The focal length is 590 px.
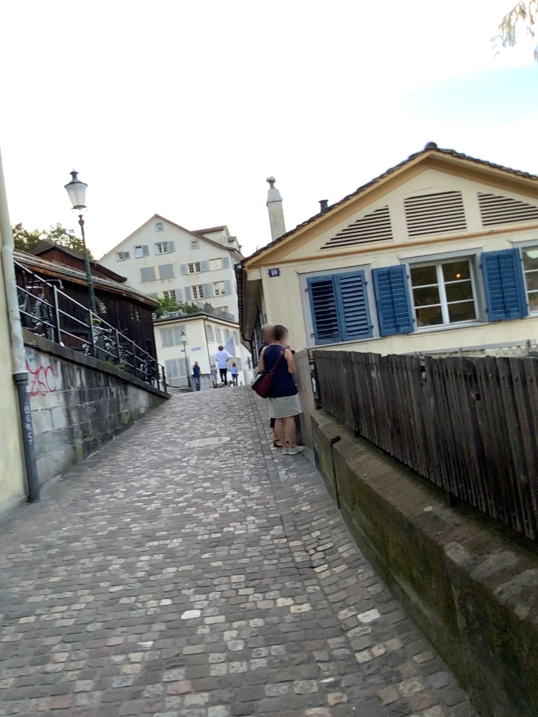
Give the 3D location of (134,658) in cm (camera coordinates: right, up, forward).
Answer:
(-63, -145, 280)

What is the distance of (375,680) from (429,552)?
1.86 ft

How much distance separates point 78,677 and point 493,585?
6.26 ft

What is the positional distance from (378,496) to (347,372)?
1.24 m

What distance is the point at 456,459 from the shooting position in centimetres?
239

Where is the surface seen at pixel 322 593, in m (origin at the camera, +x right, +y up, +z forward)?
(0.30, -1.34, 3.26)

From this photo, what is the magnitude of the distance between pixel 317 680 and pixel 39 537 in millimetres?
3111

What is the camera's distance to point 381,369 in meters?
3.31

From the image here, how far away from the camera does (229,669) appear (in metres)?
2.63

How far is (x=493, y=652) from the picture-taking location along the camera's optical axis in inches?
73.8

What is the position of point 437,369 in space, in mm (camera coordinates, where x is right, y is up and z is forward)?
(696, -78, 2439)

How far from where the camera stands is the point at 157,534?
4.60 meters

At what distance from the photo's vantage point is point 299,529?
14.4ft

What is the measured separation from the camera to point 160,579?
12.2 feet

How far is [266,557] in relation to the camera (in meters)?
3.91

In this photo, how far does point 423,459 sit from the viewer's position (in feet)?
9.39
